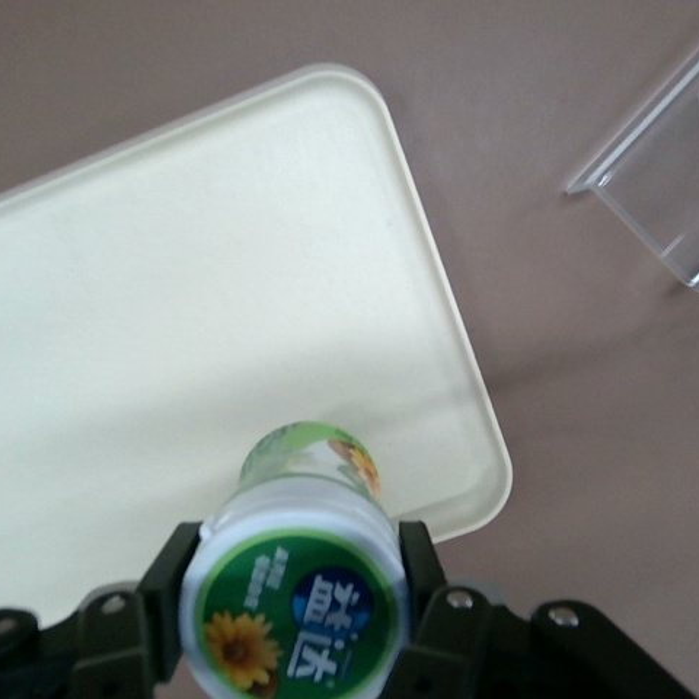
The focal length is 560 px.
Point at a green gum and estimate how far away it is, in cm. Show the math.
Location: (302, 571)
Endpoints: (191, 560), (401, 560)
Size in the image = 401 − 191 = 210 px
True size ≈ 4.6 cm
Distance from the camera = focal length × true size / size in the image = 560 × 4.6 / 210 = 12.3 cm
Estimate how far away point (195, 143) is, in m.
0.308
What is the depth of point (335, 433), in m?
0.199
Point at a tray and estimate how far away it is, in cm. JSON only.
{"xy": [131, 335], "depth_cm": 32.4}
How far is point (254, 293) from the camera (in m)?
0.318
